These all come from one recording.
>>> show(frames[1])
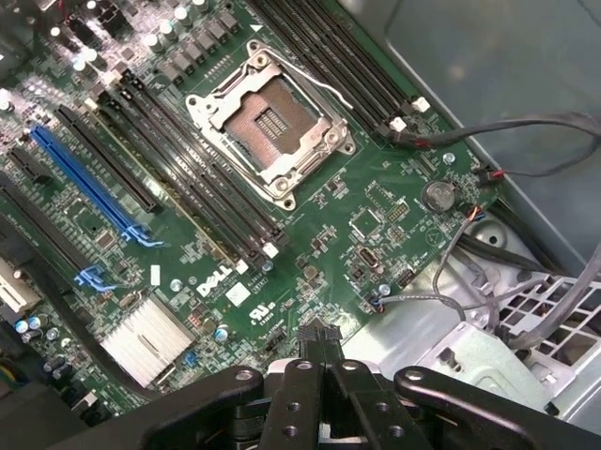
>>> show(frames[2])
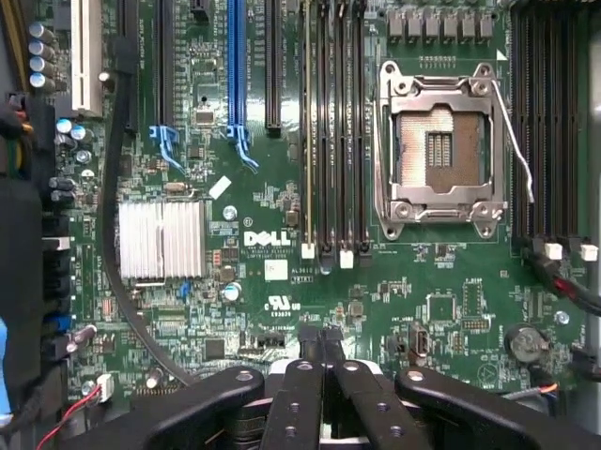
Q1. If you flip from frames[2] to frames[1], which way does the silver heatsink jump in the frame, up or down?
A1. down

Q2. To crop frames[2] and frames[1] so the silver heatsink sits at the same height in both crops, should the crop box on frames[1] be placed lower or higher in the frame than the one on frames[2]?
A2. lower

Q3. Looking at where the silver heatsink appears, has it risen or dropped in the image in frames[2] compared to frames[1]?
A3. risen

